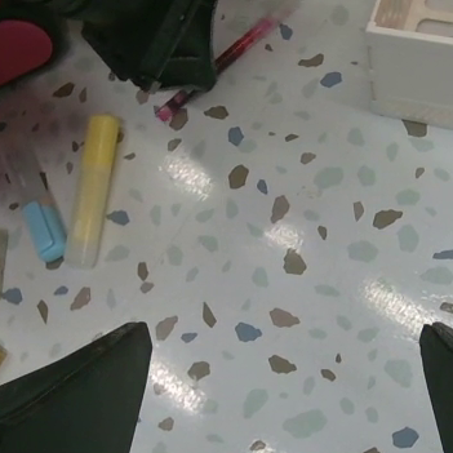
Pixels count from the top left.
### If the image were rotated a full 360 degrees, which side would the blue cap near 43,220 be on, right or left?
left

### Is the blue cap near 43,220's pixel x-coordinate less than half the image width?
yes

